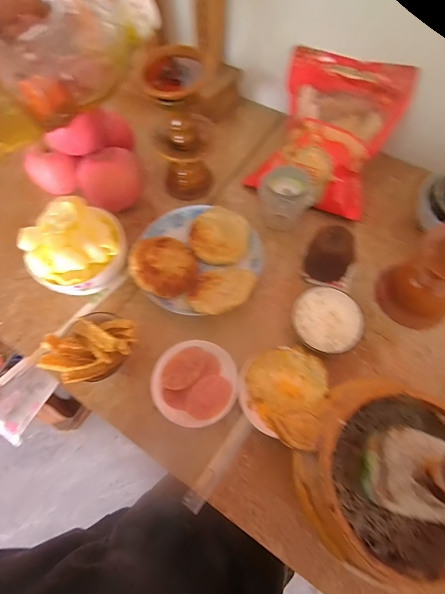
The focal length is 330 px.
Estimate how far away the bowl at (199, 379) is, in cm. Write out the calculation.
Edge pixels: (194, 340), (194, 428)
True size ≈ 11.1 cm
Apparent size = 428 − 340 = 88 px
Depth = focal length × true size ÷ apparent size = 330 × 11.1 ÷ 88 = 41.6 cm
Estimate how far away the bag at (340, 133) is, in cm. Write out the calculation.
Edge pixels: (371, 61), (315, 208)
True size ≈ 24.2 cm
Apparent size = √((371 − 315)² + (208 − 61)²) = 157 px
Depth = focal length × true size ÷ apparent size = 330 × 24.2 ÷ 157 = 50.9 cm
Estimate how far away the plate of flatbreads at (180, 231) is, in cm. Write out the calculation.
Edge pixels: (139, 238), (260, 238)
True size ≈ 17.2 cm
Apparent size = 260 − 139 = 121 px
Depth = focal length × true size ÷ apparent size = 330 × 17.2 ÷ 121 = 46.9 cm
